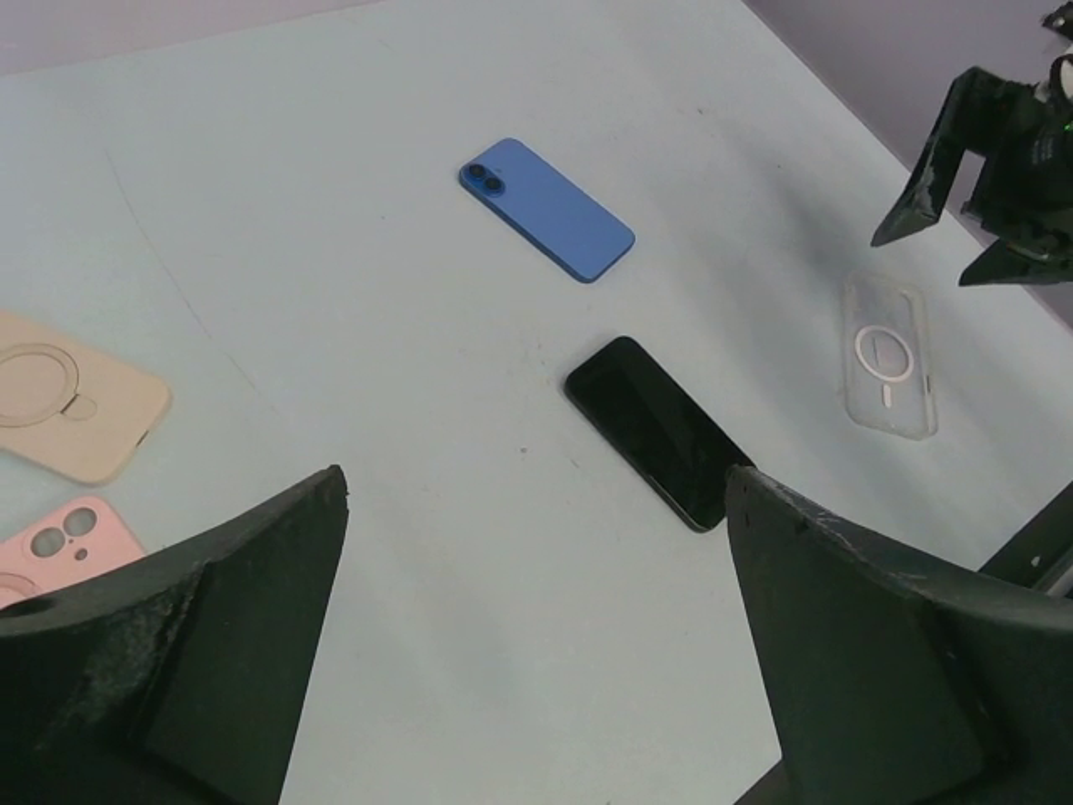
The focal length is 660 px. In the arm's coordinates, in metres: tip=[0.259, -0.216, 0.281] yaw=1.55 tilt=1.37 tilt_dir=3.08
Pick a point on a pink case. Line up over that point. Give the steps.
Pink case: pixel (84, 540)
Where the gripper would land: (450, 650)
Gap right in the picture ≈ -0.206 m
Gap up in the picture ≈ 0.052 m
Picture right, in the arm's axes = (cos(yaw), sin(yaw)) = (cos(1.55), sin(1.55)) = (0.021, 1.000)
Picture up, in the arm's axes = (-sin(yaw), cos(yaw)) = (-1.000, 0.021)
Move = gap right * picture right + gap up * picture up = -0.206 * (0.021, 1.000) + 0.052 * (-1.000, 0.021) = (-0.056, -0.205) m
Target = tip + move = (0.259, -0.216) + (-0.056, -0.205) = (0.203, -0.421) m
Distance to move = sqrt((-0.056)^2 + (-0.205)^2) = 0.213 m
Lined up to begin with (within 0.02 m)? 0.213 >= 0.02, so no
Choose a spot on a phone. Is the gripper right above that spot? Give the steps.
Phone: pixel (554, 213)
Where the gripper would land: (450, 650)
Gap right in the picture ≈ 0.064 m
Gap up in the picture ≈ 0.337 m
Picture right, in the arm's axes = (cos(yaw), sin(yaw)) = (cos(1.55), sin(1.55)) = (0.021, 1.000)
Picture up, in the arm's axes = (-sin(yaw), cos(yaw)) = (-1.000, 0.021)
Move = gap right * picture right + gap up * picture up = 0.064 * (0.021, 1.000) + 0.337 * (-1.000, 0.021) = (-0.336, 0.071) m
Target = tip + move = (0.259, -0.216) + (-0.336, 0.071) = (-0.077, -0.145) m
Distance to move = sqrt((-0.336)^2 + 0.071^2) = 0.343 m
Lined up (within 0.02 m)? 0.343 >= 0.02, so no
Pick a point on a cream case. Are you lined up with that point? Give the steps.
Cream case: pixel (79, 410)
Where the gripper would land: (450, 650)
Gap right in the picture ≈ -0.232 m
Gap up in the picture ≈ 0.130 m
Picture right, in the arm's axes = (cos(yaw), sin(yaw)) = (cos(1.55), sin(1.55)) = (0.021, 1.000)
Picture up, in the arm's axes = (-sin(yaw), cos(yaw)) = (-1.000, 0.021)
Move = gap right * picture right + gap up * picture up = -0.232 * (0.021, 1.000) + 0.130 * (-1.000, 0.021) = (-0.135, -0.229) m
Target = tip + move = (0.259, -0.216) + (-0.135, -0.229) = (0.124, -0.445) m
Distance to move = sqrt((-0.135)^2 + (-0.229)^2) = 0.266 m
Lined up (within 0.02 m)? 0.266 >= 0.02, so no
